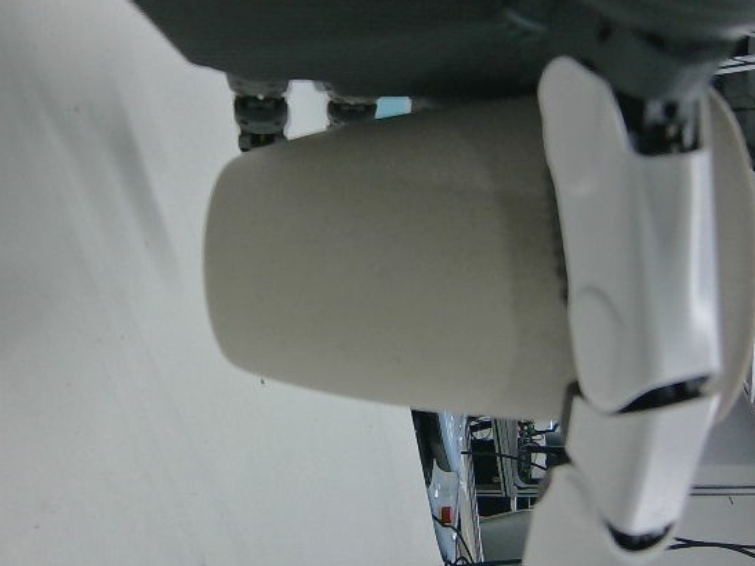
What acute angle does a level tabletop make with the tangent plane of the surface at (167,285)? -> 0°.
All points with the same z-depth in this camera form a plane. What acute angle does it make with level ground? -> 74°.
